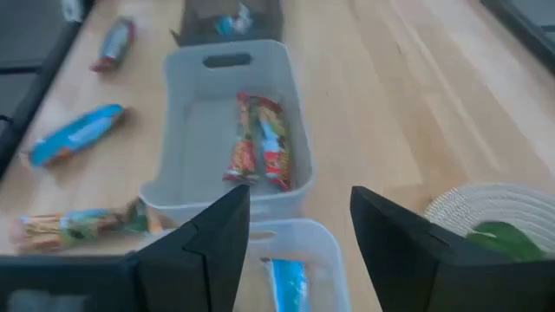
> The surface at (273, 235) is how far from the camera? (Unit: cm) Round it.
~24 cm
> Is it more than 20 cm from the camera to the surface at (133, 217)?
yes
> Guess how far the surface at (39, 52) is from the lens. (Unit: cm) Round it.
~45 cm
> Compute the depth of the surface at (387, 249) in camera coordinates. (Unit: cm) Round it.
~8 cm
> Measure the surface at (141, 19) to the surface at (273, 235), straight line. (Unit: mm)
~470 mm
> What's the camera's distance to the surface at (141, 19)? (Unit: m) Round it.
~0.50 m
